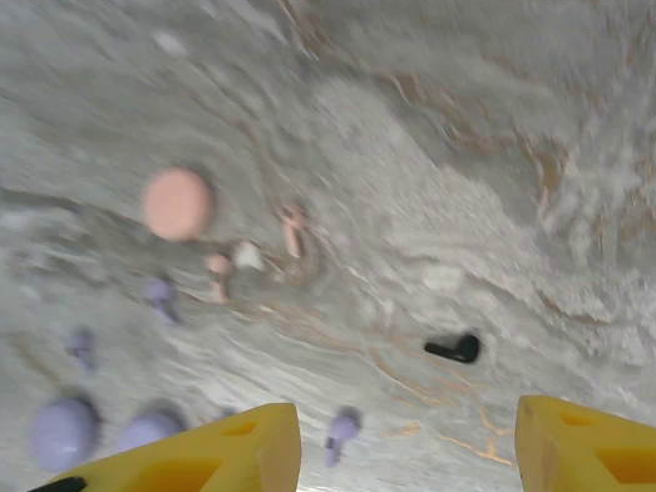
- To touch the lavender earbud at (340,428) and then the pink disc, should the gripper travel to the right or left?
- Left
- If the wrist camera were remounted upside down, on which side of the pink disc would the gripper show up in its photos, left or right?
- Left
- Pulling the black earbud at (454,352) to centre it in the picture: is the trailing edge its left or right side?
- Right
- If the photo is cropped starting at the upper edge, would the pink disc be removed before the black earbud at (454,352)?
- Yes
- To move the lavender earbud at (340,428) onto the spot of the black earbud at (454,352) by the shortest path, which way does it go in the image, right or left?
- Right
